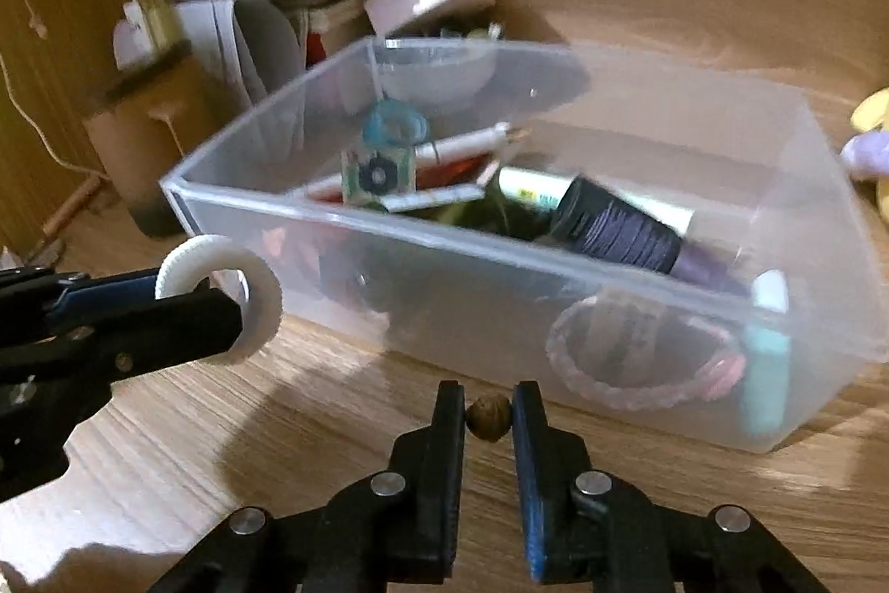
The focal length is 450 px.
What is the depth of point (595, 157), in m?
0.252
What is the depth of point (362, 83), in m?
0.255
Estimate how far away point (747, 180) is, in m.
0.217
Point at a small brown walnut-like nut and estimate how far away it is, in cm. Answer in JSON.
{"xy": [488, 418], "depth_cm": 11.6}
